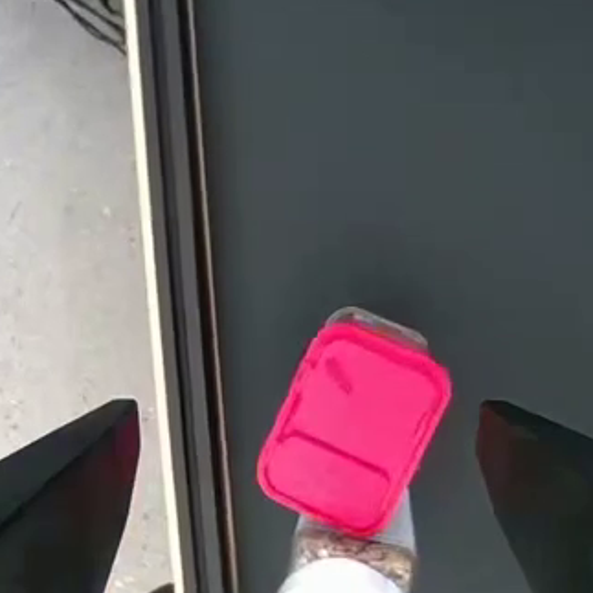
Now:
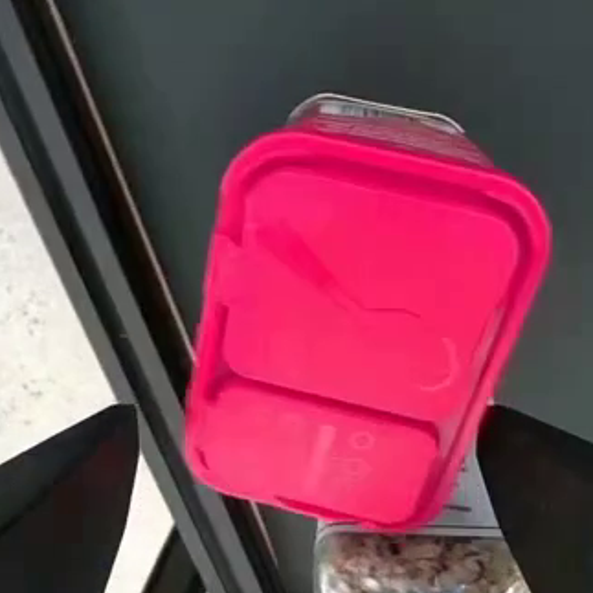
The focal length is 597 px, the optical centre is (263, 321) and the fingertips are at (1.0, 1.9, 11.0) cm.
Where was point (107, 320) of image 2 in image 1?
[183, 395]
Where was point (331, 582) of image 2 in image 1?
[300, 550]
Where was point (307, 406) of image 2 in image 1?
[329, 453]
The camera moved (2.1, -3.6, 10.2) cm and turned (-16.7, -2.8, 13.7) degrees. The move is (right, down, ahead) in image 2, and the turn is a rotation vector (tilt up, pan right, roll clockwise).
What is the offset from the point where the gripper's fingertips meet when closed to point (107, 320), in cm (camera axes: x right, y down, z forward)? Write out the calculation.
Same point in image 1: (183, 395)
Lens distortion: small
Without the rotation = (183, 395) rotated by (16.7, 2.8, -13.7) degrees = (211, 235)
Parallax in x = 211 − 107 = 104 px
Pixels from centre = 211 − 263 = -52 px
Depth = (focal length × move right − pixels from centre × move ahead) ÷ parallax = (597 × 2.1 − (-52) × 10.2) ÷ 104 = (1253.7 − (-530.4)) ÷ 104 = 1784.1 ÷ 104 = 17.2 cm
Right of the camera = (x − centre x) × depth ÷ focal length = (107 − 263) × 17.2 ÷ 597 = -4.5 cm
Down from the camera = (y − centre y) × depth ÷ focal length = (320 − 321) × 17.2 ÷ 597 = 0.0 cm
From the fingertips = (right, down, depth) − fingertips = (-4.5, 0.0, 17.2) − (1.0, 1.9, 11.0) = (-5.5, -1.9, 6.2) cm
If I closed now, would that point be between the fingertips? no
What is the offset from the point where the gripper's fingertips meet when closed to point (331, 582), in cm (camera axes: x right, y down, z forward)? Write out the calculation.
Same point in image 1: (300, 550)
Lens distortion: small
Without the rotation = (300, 550) rotated by (16.7, 2.8, -13.7) degrees = (356, 351)
Parallax in y = 351 − 582 = -231 px
Pixels from centre = 351 − 321 = 30 px
Depth = (focal length × move down − pixels from centre × move ahead) ÷ parallax = (597 × (-3.6) − 30 × 10.2) ÷ (-231) = (-2149.2 − 306) ÷ (-231) = -2455.2 ÷ (-231) = 10.6 cm
Right of the camera = (x − centre x) × depth ÷ focal length = (331 − 263) × 10.6 ÷ 597 = 1.2 cm
Down from the camera = (y − centre y) × depth ÷ focal length = (582 − 321) × 10.6 ÷ 597 = 4.6 cm
From the fingertips = (right, down, depth) − fingertips = (1.2, 4.6, 10.6) − (1.0, 1.9, 11.0) = (0.2, 2.7, -0.4) cm
If I closed now, would that point be between the fingertips? no
